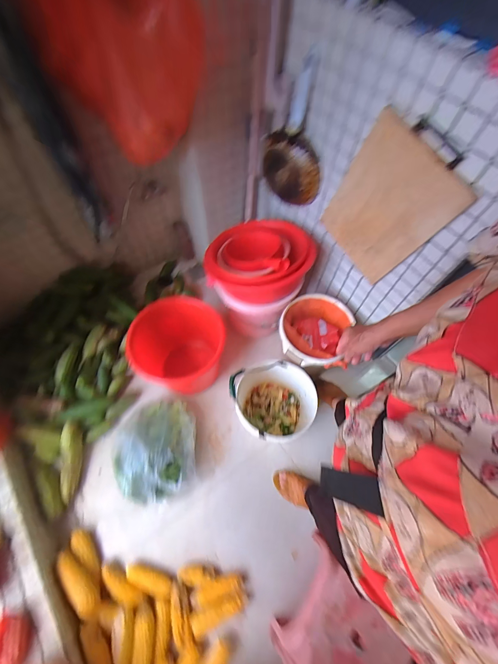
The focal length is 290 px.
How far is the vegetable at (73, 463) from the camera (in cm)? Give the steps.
Endpoints: (68, 421), (67, 506)
Physical span ≈ 31.3 cm
Span in pixels = √((68 − 67)² + (506 − 421)²) = 85 px
Depth = focal length × physical span / span in pixels = 290 × 31.3 / 85 = 106.8 cm
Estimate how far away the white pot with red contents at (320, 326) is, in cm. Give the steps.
Endpoints: (315, 293), (315, 372)
Physical span ≈ 29.3 cm
Span in pixels = 372 − 293 = 79 px
Depth = focal length × physical span / span in pixels = 290 × 29.3 / 79 = 107.6 cm
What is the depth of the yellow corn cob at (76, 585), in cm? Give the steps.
Endpoints: (62, 551), (94, 616)
Physical span ≈ 22.4 cm
Span in pixels = √((94 − 62)² + (616 − 551)²) = 72 px
Depth = focal length × physical span / span in pixels = 290 × 22.4 / 72 = 90.2 cm
